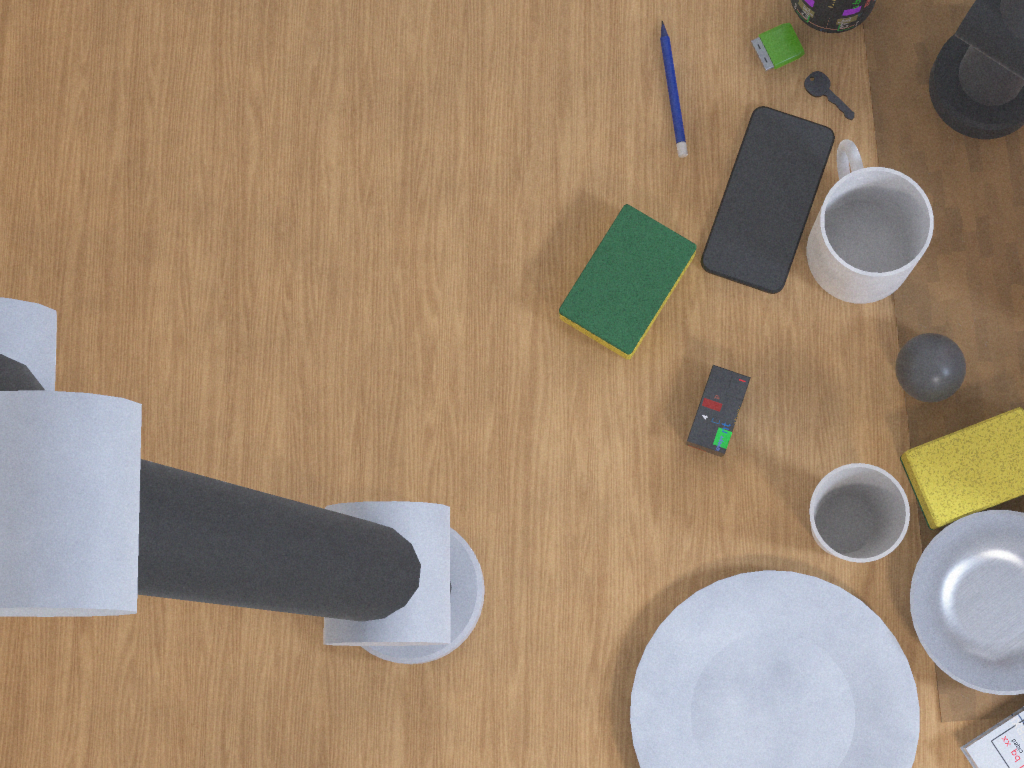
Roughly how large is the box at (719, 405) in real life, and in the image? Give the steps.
True size: about 6.9 cm
Edges: (704, 450), (731, 371)
Size in pixels = sqrt((731 - 704)^2 + (450 - 371)^2) = 83 px
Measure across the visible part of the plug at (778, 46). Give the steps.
True size: about 3.7 cm
Edges: (758, 56), (797, 37)
Size in pixels = sqrt((797 - 758)^2 + (56 - 37)^2) = 43 px
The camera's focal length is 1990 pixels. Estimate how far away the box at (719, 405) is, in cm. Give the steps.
Distance from the camera = focal length * true size / size in pixels = 1990 * 6.9 / 83 = 165.4 cm
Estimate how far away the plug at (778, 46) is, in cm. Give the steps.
Distance from the camera = focal length * true size / size in pixels = 1990 * 3.7 / 43 = 171.2 cm
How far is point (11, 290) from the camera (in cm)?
169.7
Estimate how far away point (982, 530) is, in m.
1.605
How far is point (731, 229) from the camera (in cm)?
167.0
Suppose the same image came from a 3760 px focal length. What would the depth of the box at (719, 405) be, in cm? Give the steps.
Distance from the camera = focal length * true size / size in pixels = 3760 * 6.9 / 83 = 312.6 cm
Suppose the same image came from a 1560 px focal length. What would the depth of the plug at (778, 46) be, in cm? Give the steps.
Distance from the camera = focal length * true size / size in pixels = 1560 * 3.7 / 43 = 134.2 cm
